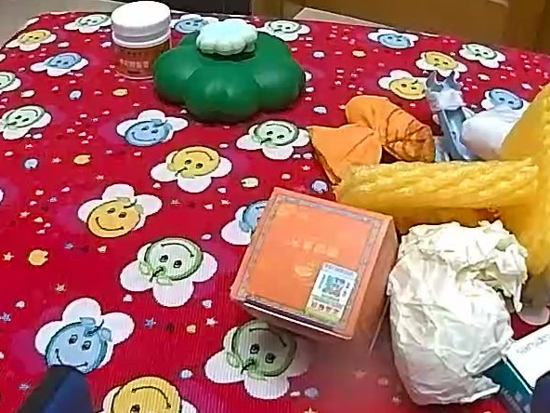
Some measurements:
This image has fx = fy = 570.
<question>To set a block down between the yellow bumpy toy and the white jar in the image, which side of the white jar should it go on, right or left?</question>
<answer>right</answer>
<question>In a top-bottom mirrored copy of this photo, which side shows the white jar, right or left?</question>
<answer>left</answer>
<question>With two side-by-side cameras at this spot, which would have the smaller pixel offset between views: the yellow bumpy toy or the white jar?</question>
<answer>the white jar</answer>
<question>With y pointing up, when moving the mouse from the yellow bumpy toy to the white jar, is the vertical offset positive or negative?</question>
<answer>positive</answer>
